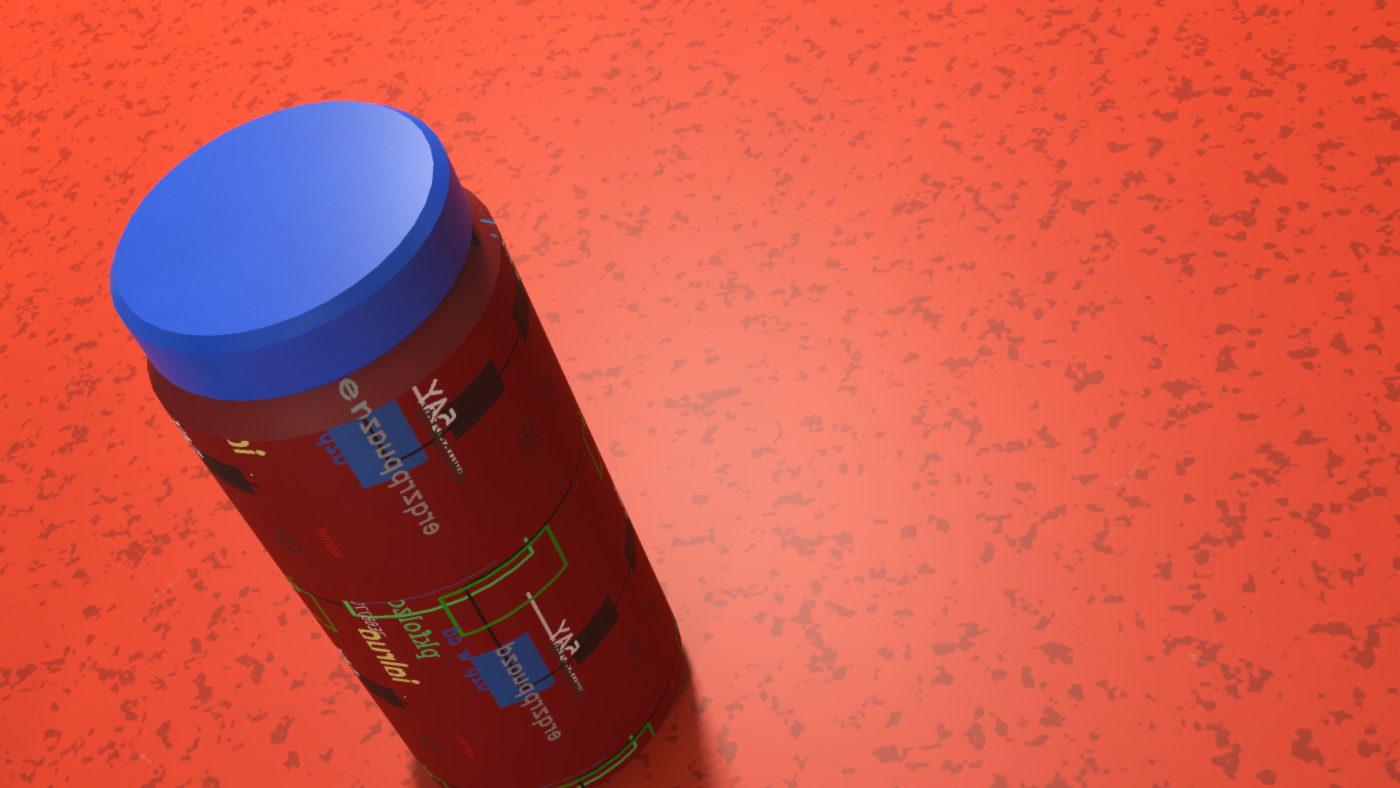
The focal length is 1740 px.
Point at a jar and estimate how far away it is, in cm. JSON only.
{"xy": [403, 441], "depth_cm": 28.3}
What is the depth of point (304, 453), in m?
0.279
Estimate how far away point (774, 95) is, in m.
0.511
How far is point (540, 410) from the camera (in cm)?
30.6
